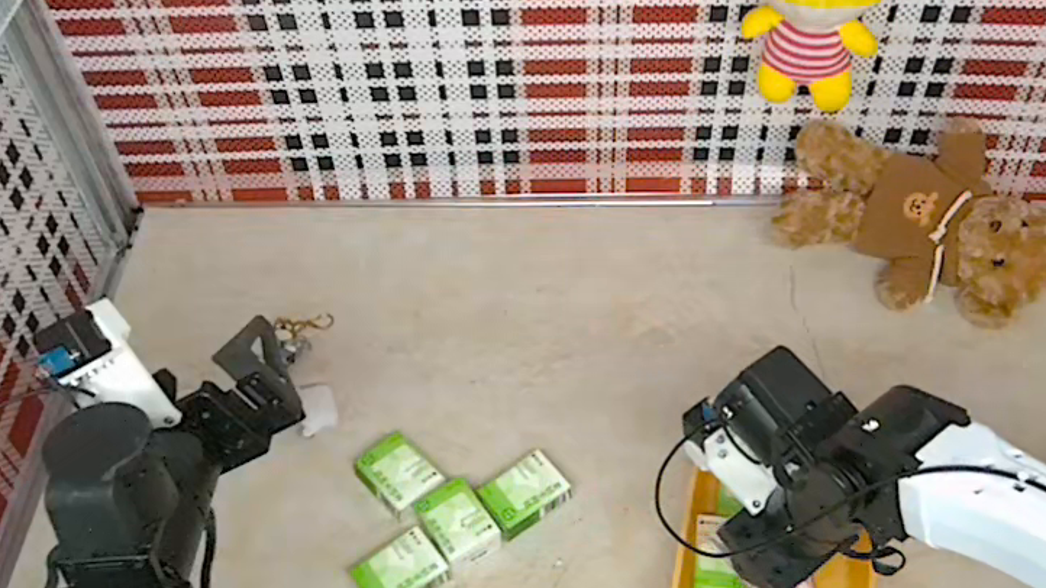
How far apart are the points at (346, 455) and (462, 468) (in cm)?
12.1
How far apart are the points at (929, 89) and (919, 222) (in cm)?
16.0
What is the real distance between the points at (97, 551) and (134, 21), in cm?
70.3
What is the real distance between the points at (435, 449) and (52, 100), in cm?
54.3
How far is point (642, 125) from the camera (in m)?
1.225
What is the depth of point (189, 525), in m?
0.640
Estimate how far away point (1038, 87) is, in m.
1.168
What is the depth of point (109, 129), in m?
1.200
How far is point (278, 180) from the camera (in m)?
1.265
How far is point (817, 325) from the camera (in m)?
1.141
